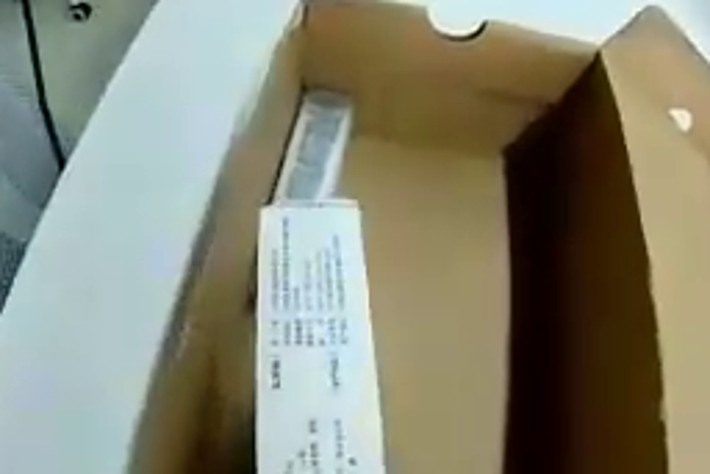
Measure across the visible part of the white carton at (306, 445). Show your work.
Actual span ≈ 2.7 cm
Edge pixels: (256, 447), (381, 444)
Span in pixels = sqrt((381 - 256)^2 + (447 - 444)^2) = 125 px
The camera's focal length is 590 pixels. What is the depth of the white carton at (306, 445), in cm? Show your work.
Depth = focal length * actual span / span in pixels = 590 * 2.7 / 125 = 12.7 cm
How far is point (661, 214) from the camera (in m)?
0.215
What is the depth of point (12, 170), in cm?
32.5
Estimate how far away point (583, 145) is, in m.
0.263
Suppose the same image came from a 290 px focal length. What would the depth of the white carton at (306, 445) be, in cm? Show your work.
Depth = focal length * actual span / span in pixels = 290 * 2.7 / 125 = 6.3 cm
